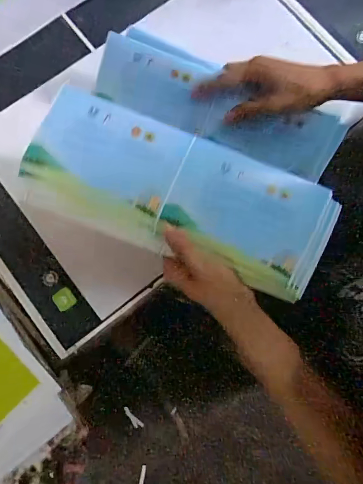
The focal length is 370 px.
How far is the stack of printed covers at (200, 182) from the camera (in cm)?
39.7
